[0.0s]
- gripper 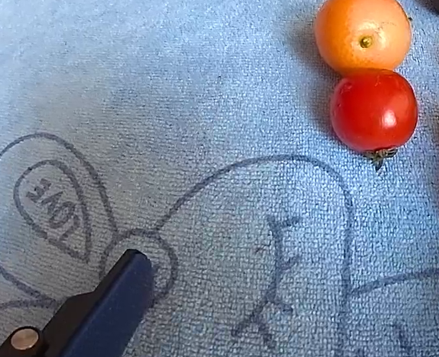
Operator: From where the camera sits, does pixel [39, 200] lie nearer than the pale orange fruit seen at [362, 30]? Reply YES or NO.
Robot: NO.
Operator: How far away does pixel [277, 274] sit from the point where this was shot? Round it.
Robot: ~12 centimetres.
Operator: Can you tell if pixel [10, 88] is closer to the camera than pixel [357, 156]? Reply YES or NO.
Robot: NO.
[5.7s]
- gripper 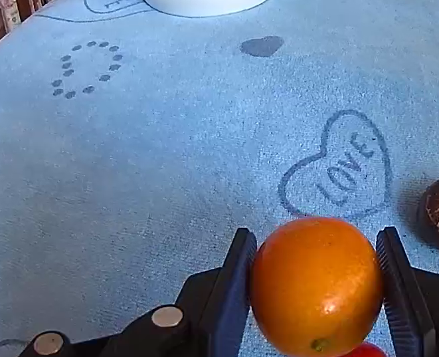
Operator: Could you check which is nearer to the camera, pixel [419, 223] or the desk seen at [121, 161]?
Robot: Pixel [419, 223].
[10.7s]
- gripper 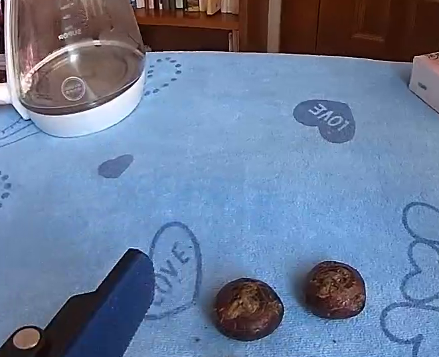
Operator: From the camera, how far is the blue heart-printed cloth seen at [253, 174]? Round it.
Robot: ~35 centimetres.
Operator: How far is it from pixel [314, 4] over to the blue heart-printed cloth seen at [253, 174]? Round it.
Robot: ~109 centimetres.
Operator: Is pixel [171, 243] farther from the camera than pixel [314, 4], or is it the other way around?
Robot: Pixel [314, 4].
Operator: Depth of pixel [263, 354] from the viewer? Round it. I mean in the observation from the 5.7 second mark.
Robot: ~15 centimetres.
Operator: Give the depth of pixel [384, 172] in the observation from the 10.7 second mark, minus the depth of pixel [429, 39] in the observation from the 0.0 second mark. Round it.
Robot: 18 centimetres.
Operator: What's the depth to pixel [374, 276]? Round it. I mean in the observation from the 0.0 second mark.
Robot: ~11 centimetres.
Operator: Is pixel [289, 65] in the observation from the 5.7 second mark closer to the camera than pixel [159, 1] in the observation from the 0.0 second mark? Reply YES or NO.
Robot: NO.
